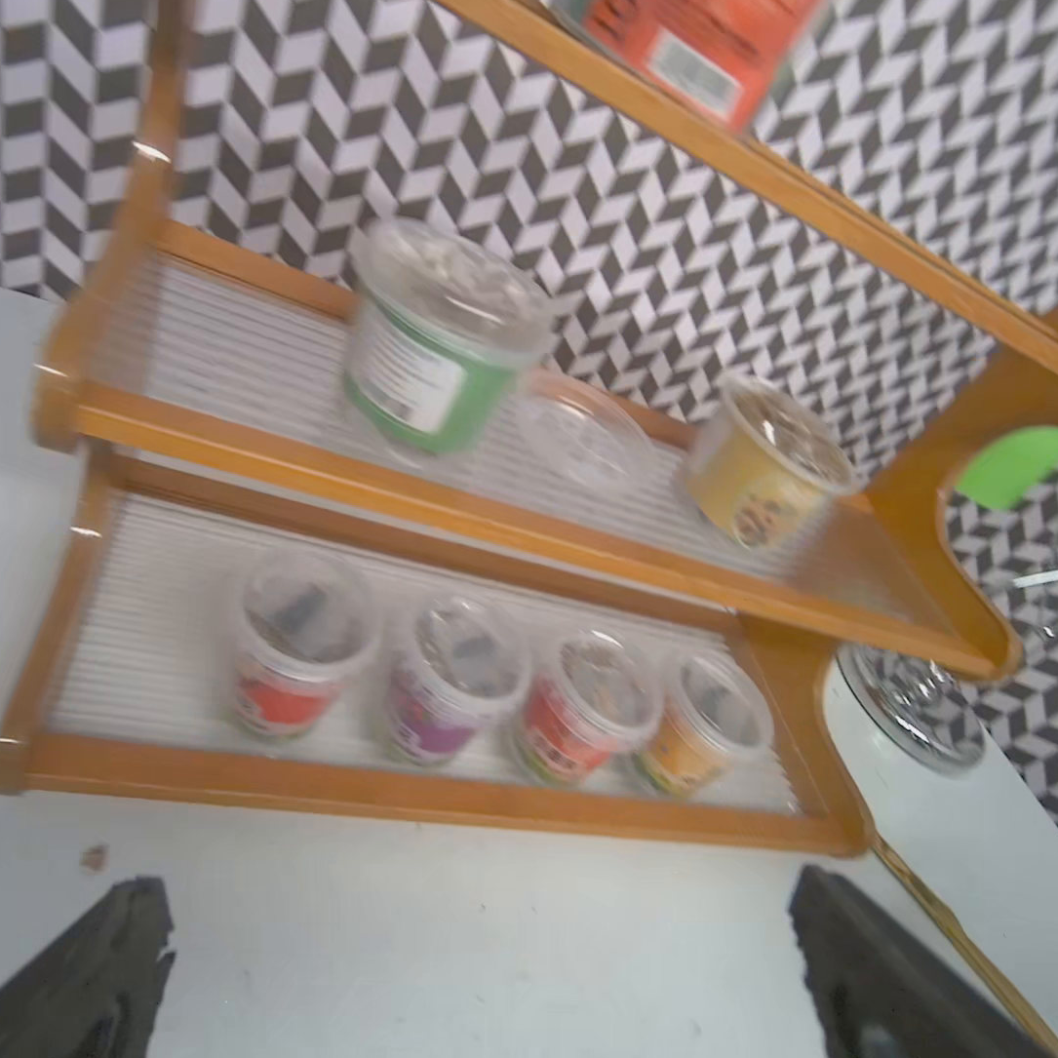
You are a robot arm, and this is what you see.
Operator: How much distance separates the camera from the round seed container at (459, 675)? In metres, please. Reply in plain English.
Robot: From where the picture was taken, the round seed container at (459, 675) is about 0.310 metres away.
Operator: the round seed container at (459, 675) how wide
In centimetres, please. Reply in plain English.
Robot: A gripper closing on the round seed container at (459, 675) needs an opening of about 7.7 centimetres.
